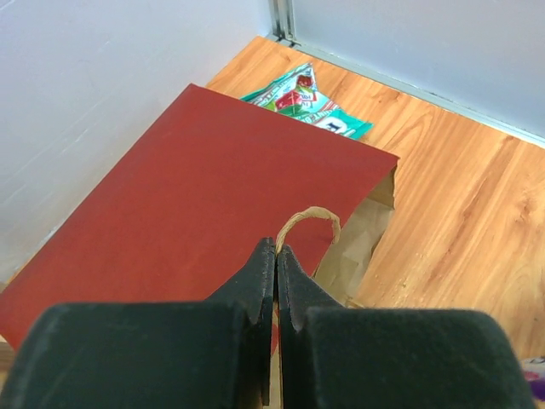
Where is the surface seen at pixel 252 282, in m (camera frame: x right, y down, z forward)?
(-0.007, 0.021, 0.095)

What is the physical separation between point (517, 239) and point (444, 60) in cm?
29.1

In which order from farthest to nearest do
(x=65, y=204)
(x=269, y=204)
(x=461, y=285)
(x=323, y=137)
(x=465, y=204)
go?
(x=65, y=204), (x=465, y=204), (x=461, y=285), (x=323, y=137), (x=269, y=204)

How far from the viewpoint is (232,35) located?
56.0 cm

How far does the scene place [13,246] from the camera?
1.390ft

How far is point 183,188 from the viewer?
0.274 m

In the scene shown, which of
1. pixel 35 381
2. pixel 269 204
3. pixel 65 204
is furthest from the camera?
pixel 65 204

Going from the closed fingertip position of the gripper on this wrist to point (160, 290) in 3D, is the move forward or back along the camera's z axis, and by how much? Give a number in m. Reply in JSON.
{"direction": "forward", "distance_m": 0.087}

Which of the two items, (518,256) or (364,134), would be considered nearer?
(518,256)

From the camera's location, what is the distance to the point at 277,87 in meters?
0.489

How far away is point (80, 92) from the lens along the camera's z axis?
0.400m

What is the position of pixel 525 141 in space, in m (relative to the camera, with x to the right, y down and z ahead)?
(0.338, -0.091, 0.447)

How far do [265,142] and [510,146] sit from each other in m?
0.362

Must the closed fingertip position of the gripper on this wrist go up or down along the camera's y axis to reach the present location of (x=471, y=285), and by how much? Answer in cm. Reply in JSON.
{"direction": "down", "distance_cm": 6.9}

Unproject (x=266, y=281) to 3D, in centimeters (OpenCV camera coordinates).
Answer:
(-0.3, 2.2, 9.7)

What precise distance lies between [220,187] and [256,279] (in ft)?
0.595

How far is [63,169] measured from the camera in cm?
43.0

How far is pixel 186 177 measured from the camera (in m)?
0.279

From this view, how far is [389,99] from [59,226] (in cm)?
51.7

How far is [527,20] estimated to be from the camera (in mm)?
405

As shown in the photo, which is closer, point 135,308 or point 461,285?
point 135,308

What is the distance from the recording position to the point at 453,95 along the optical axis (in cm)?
54.3

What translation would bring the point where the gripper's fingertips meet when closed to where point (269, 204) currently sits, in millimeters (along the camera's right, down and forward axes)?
(-6, -21, 108)

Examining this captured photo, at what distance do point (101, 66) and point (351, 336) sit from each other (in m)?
0.473

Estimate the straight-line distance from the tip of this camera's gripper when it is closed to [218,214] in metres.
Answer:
0.119

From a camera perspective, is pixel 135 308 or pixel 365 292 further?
pixel 365 292

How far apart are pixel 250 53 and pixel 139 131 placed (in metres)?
0.243
